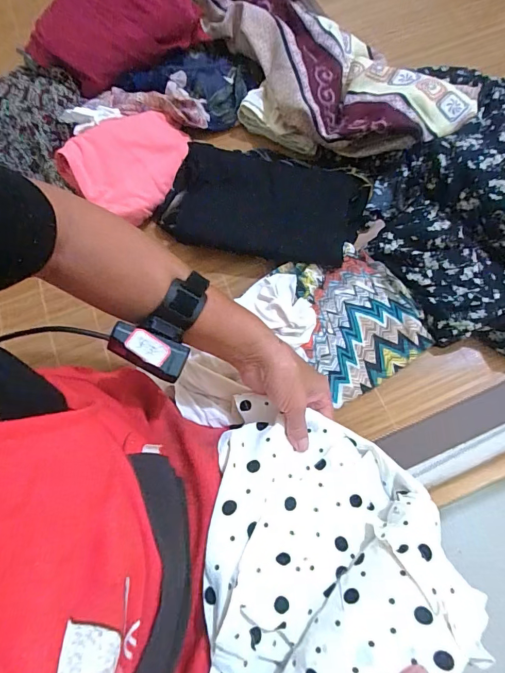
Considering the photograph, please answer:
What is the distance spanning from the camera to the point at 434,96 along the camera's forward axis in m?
0.52

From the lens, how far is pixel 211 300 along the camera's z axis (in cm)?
38.8

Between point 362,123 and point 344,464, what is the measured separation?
17.31 inches

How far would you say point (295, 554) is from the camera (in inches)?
15.55

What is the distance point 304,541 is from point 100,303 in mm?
296

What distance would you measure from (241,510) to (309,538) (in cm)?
7.4

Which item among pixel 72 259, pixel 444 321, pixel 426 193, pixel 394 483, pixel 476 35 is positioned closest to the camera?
pixel 72 259

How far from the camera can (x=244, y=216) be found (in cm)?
58.3

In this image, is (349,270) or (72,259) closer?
(72,259)

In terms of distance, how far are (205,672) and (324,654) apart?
0.10 metres

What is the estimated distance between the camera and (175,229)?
57.6 cm

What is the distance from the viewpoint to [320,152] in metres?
0.61

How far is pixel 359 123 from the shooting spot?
0.53m

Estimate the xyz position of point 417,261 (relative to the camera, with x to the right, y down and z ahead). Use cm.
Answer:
(21.5, -9.9, 50.3)

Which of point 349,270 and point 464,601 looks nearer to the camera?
point 464,601

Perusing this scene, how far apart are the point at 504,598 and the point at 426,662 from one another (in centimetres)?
70.5

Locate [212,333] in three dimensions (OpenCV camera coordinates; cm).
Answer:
(-3.8, -0.5, 39.6)

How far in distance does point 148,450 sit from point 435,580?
0.878ft

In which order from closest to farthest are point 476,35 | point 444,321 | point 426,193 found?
point 444,321 < point 426,193 < point 476,35

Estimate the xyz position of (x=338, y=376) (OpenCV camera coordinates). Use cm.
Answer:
(11.0, 4.9, 51.2)

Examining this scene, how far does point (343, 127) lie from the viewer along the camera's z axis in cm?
54.1

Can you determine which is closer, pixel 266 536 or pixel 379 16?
pixel 266 536

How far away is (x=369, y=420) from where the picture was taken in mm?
498
